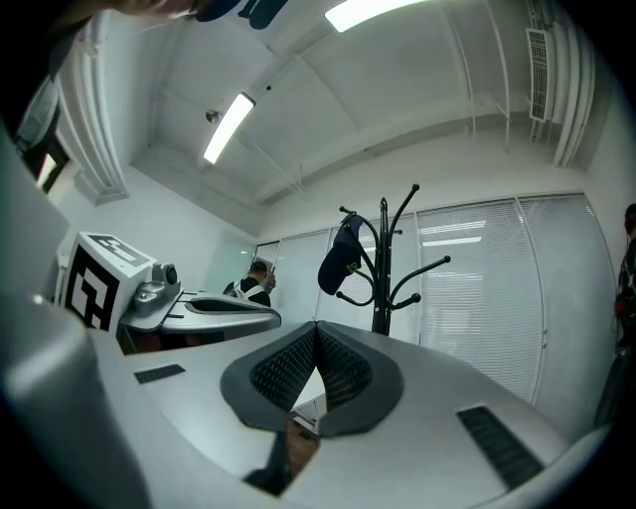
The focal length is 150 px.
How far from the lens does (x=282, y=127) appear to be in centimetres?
158.4

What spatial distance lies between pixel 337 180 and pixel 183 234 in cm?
271.7

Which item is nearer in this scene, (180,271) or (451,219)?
(451,219)

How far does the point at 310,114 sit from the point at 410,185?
141.9cm

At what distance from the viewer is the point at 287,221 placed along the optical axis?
257.4 cm

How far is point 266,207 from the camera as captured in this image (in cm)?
324.0

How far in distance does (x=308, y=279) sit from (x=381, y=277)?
1532 mm

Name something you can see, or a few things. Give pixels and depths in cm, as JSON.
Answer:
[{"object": "rack", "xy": [382, 268], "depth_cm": 39.3}, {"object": "cap", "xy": [340, 260], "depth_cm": 38.6}]

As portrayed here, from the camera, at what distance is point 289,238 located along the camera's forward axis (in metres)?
2.358

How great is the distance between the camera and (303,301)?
5.851 ft

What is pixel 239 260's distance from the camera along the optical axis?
271.5 centimetres

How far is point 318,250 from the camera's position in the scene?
1922 mm

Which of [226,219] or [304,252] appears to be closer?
[304,252]

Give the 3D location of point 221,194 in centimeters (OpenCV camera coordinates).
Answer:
(-190.4, -111.1, 252.7)

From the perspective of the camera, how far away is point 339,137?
1.642 meters

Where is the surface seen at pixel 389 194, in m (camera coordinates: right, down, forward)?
(0.813, -0.660, 1.587)

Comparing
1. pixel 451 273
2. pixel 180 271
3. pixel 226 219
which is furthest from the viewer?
pixel 226 219

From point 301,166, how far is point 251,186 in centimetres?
122.6
